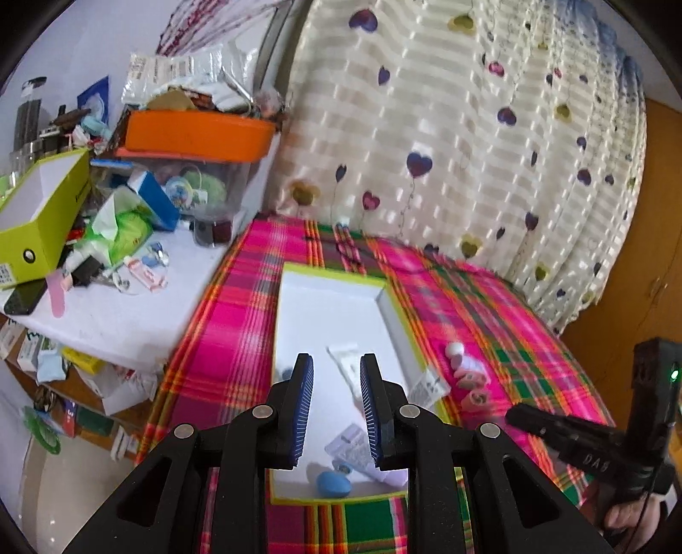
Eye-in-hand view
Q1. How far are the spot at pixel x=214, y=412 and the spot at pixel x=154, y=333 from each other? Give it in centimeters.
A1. Roughly 11.7 centimeters.

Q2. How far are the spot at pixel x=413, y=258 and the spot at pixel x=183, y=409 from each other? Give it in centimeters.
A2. Roughly 54.2 centimeters.

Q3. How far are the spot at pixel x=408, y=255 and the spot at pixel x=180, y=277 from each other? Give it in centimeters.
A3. Roughly 47.9 centimeters.

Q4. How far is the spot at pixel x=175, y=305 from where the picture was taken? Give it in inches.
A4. That's 10.7 inches.

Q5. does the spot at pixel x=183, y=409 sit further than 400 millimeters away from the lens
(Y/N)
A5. N.

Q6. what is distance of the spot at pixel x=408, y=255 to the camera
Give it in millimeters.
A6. It's roughly 598 millimeters from the lens.

